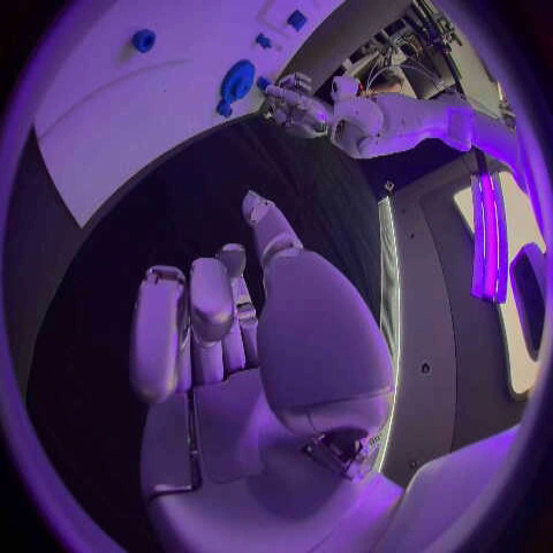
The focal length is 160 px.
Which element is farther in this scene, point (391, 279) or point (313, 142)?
point (391, 279)

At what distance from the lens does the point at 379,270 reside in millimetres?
1710

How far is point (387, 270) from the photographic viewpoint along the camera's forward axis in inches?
67.77

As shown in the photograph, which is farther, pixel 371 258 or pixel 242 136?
pixel 371 258

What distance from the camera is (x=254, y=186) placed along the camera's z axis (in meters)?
0.736

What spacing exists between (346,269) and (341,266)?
0.078 metres

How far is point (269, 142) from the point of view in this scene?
87.1 centimetres

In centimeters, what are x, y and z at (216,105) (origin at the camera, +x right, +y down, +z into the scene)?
(-8.8, -21.5, 18.0)

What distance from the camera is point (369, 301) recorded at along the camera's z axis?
1364mm

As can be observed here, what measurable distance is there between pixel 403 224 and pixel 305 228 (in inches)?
78.20

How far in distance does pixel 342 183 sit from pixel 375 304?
1.095m

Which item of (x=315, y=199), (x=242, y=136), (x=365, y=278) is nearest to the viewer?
(x=242, y=136)

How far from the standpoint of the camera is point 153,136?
0.128 m

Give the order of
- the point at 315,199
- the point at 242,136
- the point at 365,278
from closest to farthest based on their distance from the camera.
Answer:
1. the point at 242,136
2. the point at 315,199
3. the point at 365,278

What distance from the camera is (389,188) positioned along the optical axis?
7.151ft

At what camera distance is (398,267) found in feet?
5.380

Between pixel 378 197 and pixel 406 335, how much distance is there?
209.9 cm

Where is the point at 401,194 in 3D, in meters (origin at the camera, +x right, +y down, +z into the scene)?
(2.240, -1.134, 2.010)

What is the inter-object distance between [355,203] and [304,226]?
104.9cm

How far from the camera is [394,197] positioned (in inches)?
83.21

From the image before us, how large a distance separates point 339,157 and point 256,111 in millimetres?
1732

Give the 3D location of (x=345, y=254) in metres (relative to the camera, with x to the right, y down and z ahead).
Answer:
(0.600, -0.144, 1.202)

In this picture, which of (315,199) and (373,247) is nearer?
(315,199)
